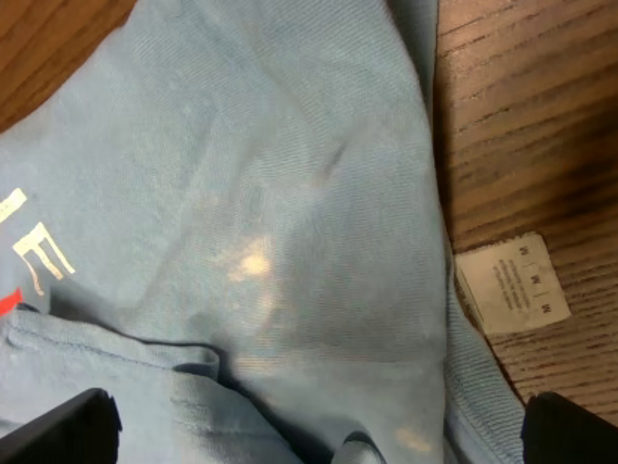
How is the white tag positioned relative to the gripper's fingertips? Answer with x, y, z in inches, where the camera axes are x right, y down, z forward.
(2.1, -0.9, 1.6)
